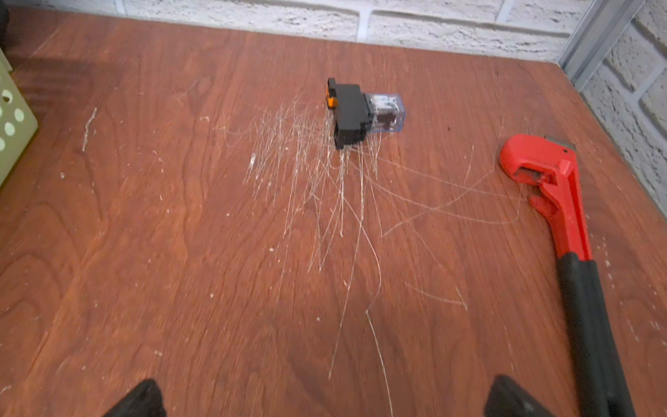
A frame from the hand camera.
Estimate the distance between the camera and the spot at pixel (56, 188).
A) 137 mm B) 249 mm

B) 249 mm

Work out how far the spot at pixel (268, 144) is from the spot at pixel (244, 186).
A) 48 mm B) 28 mm

A) 48 mm

how far away is the spot at pixel (268, 144) from the camera in this shot
A) 298 mm B) 475 mm

A) 298 mm

Range to the spot at pixel (244, 186)?
A) 422 mm B) 172 mm C) 269 mm D) 662 mm

C) 269 mm

Say how much deeper the spot at pixel (610, 90) sits than the spot at pixel (389, 168).
A) 81 mm B) 127 mm

B) 127 mm

If I'm looking through this camera, how far away is the spot at pixel (128, 283)?
A) 399 mm B) 214 mm C) 115 mm

B) 214 mm

